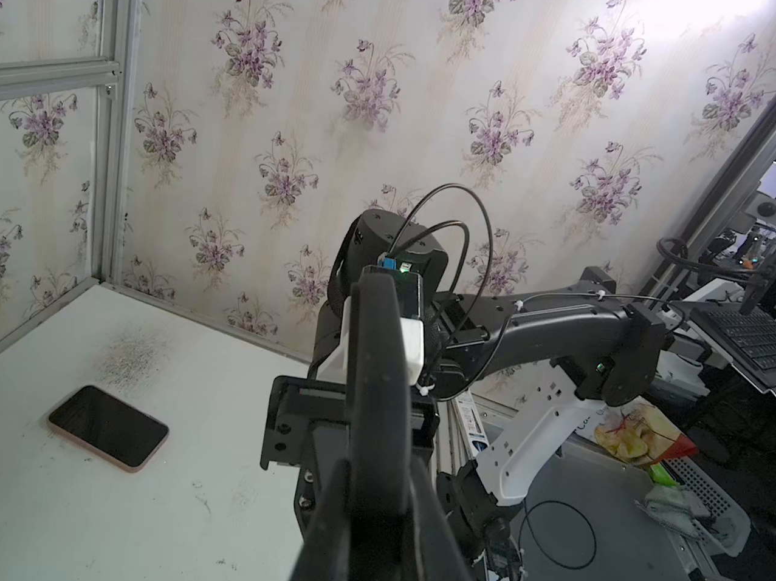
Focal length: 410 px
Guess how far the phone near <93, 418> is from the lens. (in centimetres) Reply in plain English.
From where the picture was taken, the phone near <93, 418> is about 58.7 centimetres away.
